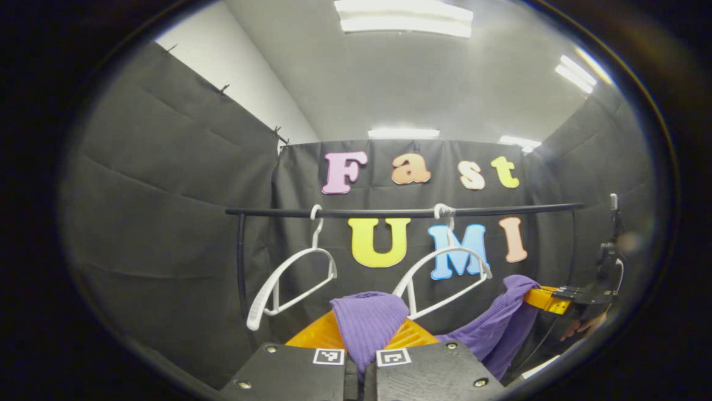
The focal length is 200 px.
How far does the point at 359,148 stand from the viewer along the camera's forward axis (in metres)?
1.36

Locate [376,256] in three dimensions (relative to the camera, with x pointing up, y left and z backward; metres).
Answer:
(-0.350, -0.110, -1.021)

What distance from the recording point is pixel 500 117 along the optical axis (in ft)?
6.21

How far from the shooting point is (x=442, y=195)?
111.1cm

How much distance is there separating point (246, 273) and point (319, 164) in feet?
3.12

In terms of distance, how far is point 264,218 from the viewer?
46.27 inches

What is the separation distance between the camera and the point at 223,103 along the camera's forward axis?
34.26 inches

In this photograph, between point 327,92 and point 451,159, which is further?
point 327,92

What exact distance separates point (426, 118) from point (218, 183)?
2.61 m

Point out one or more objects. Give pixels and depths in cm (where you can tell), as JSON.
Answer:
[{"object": "plain white plastic hanger", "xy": [292, 278]}, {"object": "purple ribbed knit garment", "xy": [368, 326]}, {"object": "thin black metal rail", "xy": [393, 212], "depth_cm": 38.5}]

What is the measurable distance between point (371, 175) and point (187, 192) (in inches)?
43.08

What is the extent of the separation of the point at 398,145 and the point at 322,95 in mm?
1672

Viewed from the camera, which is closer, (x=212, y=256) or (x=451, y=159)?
(x=212, y=256)

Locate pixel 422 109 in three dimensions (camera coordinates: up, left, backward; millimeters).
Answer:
(1395, -903, -2257)

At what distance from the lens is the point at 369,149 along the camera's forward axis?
1.35 metres

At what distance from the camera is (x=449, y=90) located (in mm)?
1810

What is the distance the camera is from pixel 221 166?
90.8 centimetres

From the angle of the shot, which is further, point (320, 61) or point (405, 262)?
point (320, 61)
